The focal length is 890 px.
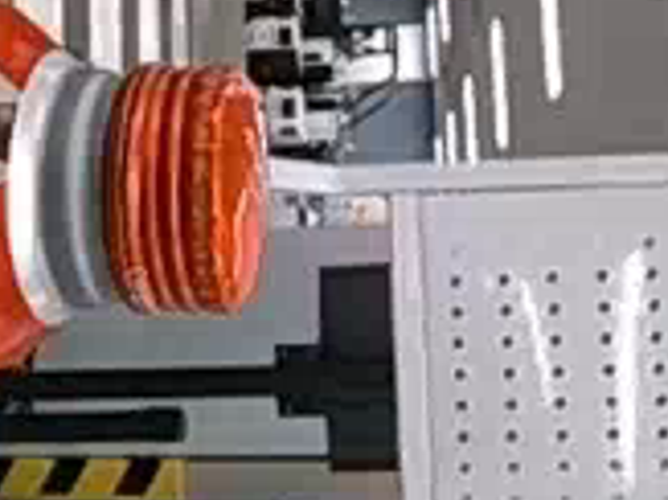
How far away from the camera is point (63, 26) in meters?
3.709

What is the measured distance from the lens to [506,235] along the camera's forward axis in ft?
1.585

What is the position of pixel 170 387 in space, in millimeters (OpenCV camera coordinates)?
(-260, 213, 1387)

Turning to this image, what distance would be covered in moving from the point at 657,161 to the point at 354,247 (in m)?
1.682

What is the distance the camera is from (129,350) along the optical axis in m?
2.172

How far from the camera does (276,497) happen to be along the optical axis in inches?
85.63

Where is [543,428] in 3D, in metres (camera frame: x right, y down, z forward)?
(0.105, 0.091, 0.481)

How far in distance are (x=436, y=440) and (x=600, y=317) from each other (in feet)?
0.349

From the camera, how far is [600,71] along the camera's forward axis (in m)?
5.246

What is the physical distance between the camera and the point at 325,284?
4.945 ft

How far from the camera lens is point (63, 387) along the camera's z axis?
1.414 m

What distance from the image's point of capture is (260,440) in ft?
6.891

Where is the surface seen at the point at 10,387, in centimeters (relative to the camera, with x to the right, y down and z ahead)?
(-53.5, 22.6, 142.7)

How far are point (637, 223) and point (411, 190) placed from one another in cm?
11.7

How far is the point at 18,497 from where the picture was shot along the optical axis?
201.9 cm
